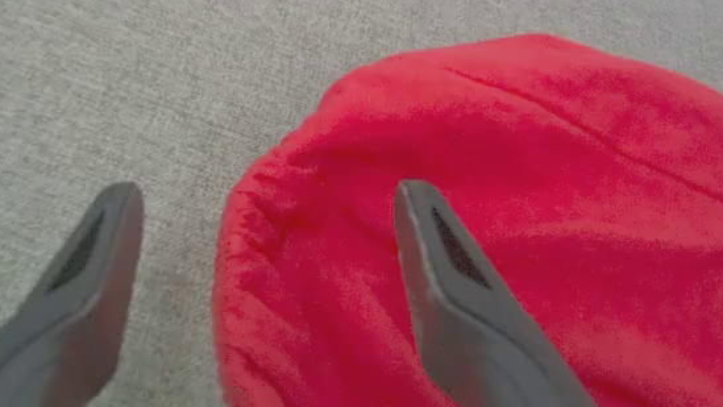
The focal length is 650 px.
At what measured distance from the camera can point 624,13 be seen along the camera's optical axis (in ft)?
0.796

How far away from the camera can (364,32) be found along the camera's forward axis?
0.183m

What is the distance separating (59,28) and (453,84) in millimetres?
95

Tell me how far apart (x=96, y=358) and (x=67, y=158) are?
6.6 centimetres

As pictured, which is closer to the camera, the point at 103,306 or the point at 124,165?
the point at 103,306

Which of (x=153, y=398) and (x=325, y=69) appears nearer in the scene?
(x=153, y=398)

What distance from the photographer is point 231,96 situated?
15.5 cm

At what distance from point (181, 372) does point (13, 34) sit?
88mm

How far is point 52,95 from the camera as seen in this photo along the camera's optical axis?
5.43 inches

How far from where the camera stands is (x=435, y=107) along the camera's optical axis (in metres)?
0.132

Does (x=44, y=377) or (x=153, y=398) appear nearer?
(x=44, y=377)

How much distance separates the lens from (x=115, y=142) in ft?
0.452

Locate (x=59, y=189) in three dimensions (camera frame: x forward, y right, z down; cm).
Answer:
(12.9, -6.2, -0.3)

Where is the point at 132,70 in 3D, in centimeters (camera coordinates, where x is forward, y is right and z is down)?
(14.8, -5.5, -3.1)

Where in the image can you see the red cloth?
(639, 279)

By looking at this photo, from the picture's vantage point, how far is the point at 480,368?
77 mm

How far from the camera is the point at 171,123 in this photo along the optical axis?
0.476ft

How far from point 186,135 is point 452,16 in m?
0.099
